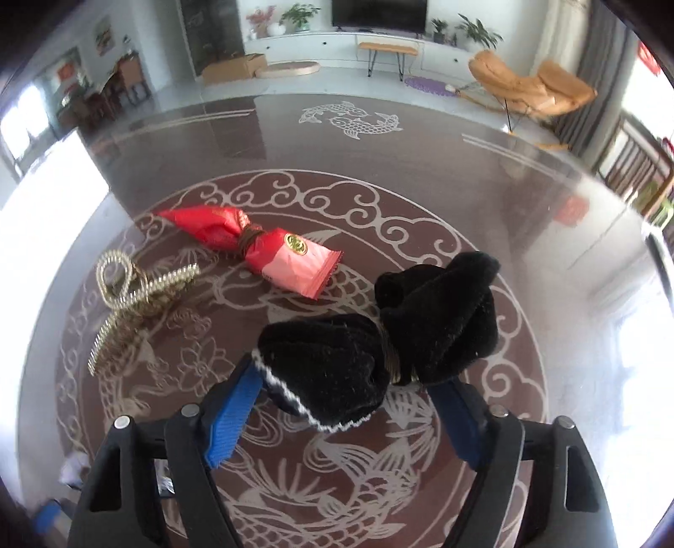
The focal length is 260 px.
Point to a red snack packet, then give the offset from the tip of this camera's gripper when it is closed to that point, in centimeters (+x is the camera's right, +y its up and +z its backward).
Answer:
[261,249], offset (-4.7, 5.9, -1.5)

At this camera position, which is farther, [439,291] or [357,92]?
[357,92]

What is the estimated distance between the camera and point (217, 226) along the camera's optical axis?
0.155 metres

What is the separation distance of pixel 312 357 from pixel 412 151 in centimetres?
21.8

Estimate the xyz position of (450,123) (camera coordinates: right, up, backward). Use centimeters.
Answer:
(13.8, 20.9, -25.6)

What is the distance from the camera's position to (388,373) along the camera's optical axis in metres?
0.103

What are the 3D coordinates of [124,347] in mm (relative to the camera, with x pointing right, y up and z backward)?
(-153, -42, -130)

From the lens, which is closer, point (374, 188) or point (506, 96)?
point (374, 188)

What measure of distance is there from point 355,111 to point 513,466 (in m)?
0.341

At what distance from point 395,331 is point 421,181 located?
0.143 meters

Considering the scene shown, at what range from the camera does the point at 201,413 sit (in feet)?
0.224

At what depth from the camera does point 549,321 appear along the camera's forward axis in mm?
136

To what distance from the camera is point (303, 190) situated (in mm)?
190

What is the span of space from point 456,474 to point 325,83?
2.227 metres

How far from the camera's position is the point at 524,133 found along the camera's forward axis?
124.6cm

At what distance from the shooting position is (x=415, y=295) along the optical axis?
0.364 ft

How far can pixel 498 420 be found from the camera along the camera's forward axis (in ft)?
0.207

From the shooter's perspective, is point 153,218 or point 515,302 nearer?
point 515,302
